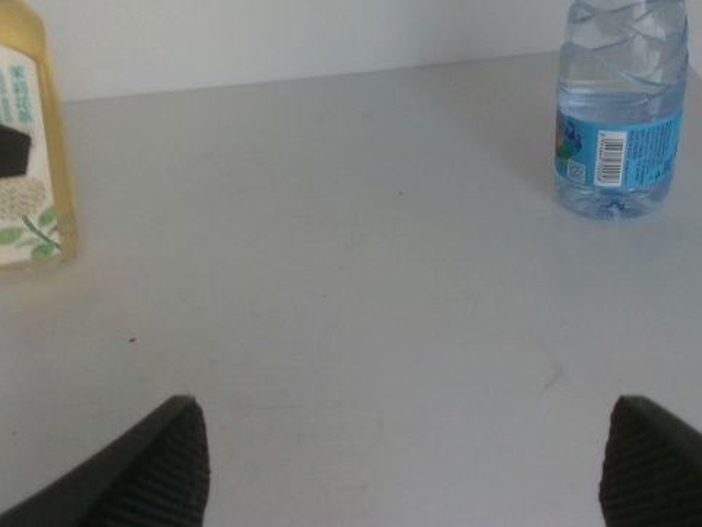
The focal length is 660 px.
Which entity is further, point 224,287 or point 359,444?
point 224,287

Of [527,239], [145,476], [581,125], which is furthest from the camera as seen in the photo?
[527,239]

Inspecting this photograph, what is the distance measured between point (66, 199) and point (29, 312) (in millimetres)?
101

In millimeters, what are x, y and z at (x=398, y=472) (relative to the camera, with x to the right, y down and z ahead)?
(19, 84, 267)

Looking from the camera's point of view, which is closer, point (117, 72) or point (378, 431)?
point (378, 431)

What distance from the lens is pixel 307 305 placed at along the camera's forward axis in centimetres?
35.7

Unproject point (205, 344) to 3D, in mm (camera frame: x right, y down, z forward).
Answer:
(-75, 42, 343)

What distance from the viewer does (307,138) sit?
51.6cm

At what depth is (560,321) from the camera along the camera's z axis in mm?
321

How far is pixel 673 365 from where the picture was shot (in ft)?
0.951

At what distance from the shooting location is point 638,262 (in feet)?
1.141

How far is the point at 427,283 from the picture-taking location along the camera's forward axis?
1.174ft

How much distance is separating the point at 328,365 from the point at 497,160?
21.1 cm

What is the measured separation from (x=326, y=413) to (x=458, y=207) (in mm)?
174

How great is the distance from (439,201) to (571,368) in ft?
0.516

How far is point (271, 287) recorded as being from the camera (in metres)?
0.373

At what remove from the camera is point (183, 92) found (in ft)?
2.034

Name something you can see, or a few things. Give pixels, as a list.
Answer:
- water bottle (619, 109)
